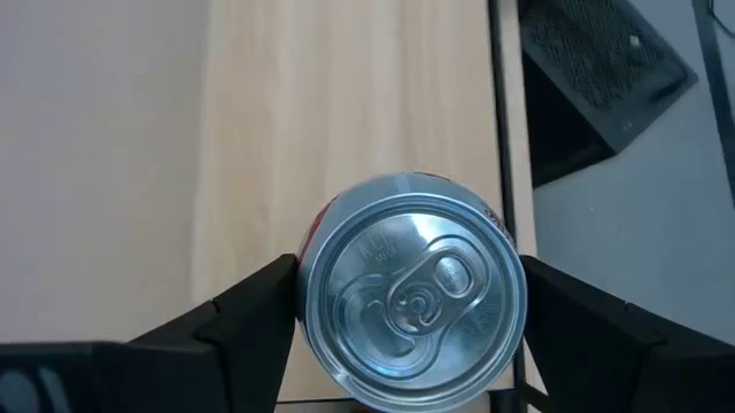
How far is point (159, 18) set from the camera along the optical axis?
300 mm

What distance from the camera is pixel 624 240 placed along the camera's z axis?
1166 millimetres

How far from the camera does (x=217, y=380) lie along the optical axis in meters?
0.060

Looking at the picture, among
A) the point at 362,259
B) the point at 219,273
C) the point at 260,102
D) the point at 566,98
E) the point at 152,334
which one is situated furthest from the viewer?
the point at 566,98

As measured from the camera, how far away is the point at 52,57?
0.928 feet

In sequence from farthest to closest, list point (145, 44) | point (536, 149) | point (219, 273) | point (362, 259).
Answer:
point (536, 149)
point (145, 44)
point (219, 273)
point (362, 259)

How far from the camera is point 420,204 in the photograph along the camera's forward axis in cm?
9.2

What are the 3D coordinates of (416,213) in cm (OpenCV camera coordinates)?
(1.1, 0.1, 9.3)

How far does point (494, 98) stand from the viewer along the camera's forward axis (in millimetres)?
276

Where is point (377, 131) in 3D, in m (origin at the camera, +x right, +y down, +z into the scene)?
(0.003, -0.052, 0.253)

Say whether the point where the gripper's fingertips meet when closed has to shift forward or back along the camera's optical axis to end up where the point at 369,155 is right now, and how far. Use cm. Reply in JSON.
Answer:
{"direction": "forward", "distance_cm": 13.9}

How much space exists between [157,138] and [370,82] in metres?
0.166

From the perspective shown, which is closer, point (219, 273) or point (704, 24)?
point (219, 273)

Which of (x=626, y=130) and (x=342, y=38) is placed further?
(x=626, y=130)

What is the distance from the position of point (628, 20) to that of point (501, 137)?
0.681 m

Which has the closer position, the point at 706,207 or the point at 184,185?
the point at 184,185

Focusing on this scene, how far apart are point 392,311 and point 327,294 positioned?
17mm

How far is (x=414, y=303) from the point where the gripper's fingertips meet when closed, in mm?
17

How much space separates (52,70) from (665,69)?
92.4 cm

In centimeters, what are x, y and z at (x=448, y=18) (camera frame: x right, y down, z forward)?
(5.7, -14.3, 27.9)

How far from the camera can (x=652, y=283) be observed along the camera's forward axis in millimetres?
1140

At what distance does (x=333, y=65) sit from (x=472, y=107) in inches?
4.06

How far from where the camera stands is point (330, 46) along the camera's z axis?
0.861 feet

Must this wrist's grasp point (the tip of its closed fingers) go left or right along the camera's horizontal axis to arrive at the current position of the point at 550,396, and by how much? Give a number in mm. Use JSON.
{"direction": "right", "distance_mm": 31}

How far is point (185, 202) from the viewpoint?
0.272 meters

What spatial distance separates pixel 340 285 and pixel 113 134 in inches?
10.73

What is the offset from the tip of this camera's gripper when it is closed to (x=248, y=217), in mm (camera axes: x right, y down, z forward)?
(-88, -13, 122)
